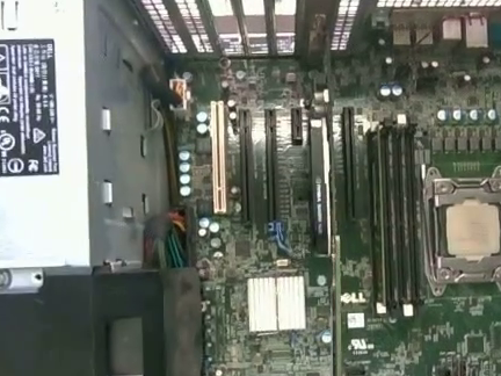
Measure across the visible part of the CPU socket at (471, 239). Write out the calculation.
Physical size ~ 8.3 cm
Edges: (470, 178), (472, 283)
Size in the image = sqrt((472 - 470)**2 + (283 - 178)**2) = 105 px
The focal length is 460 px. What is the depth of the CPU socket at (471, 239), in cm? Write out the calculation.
Distance = focal length * physical size / size in the image = 460 * 8.3 / 105 = 36.4 cm
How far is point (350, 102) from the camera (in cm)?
36.9
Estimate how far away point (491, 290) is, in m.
0.371
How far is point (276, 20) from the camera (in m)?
0.308
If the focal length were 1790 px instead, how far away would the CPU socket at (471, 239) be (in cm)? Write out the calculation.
Distance = focal length * physical size / size in the image = 1790 * 8.3 / 105 = 141.5 cm
